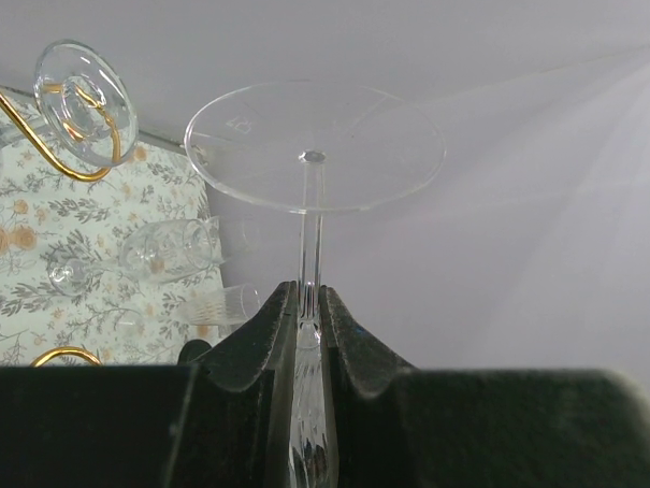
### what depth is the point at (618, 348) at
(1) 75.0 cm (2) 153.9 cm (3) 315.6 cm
(1) 75.0 cm

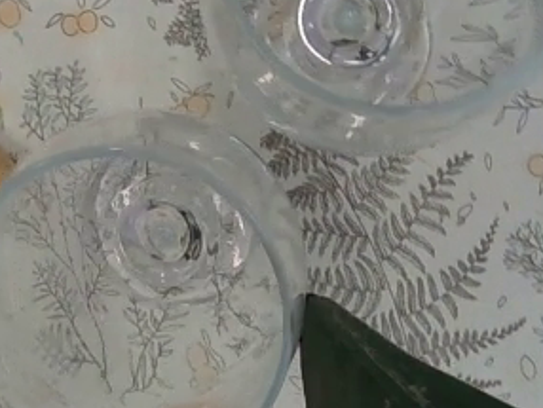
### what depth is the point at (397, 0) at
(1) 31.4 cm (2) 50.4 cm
(1) 31.4 cm

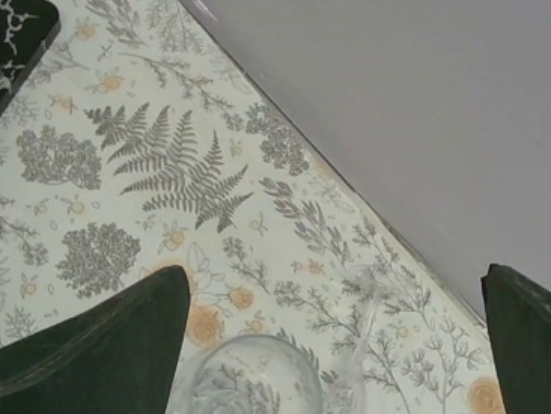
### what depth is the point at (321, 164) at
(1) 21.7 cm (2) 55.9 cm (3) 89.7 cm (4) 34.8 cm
(2) 55.9 cm

